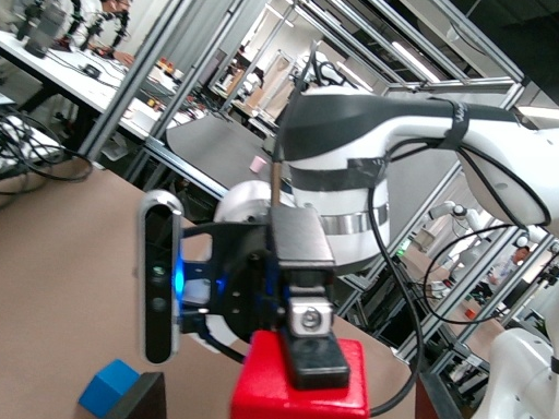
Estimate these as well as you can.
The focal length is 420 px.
The along-axis distance from the fingertips to the red block at [297, 418] works out to 1 centimetre.
The lateral and vertical move bringing the gripper in line with the red block at [297, 418] is 0 centimetres to the right and 2 centimetres down.
